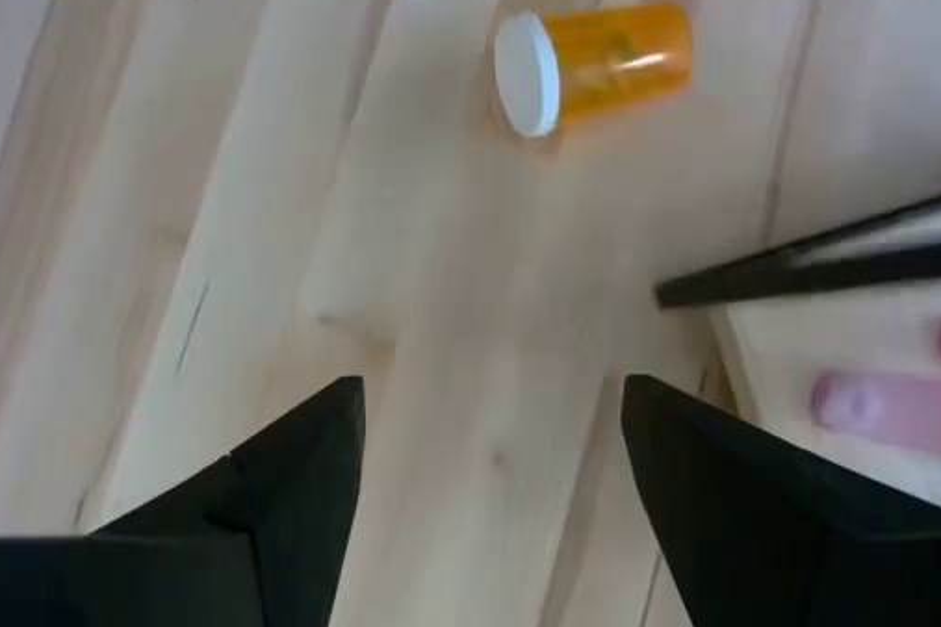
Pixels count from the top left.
> Which direction in the camera image, right or left, would you advise sending the gripper so it ends up nearer the orange bottle seen at [592, 62]?
Right
> Which direction, left or right, in the camera's frame, would you tell someone to slide the gripper so it sits level with the orange bottle seen at [592, 62] side to side?
Right
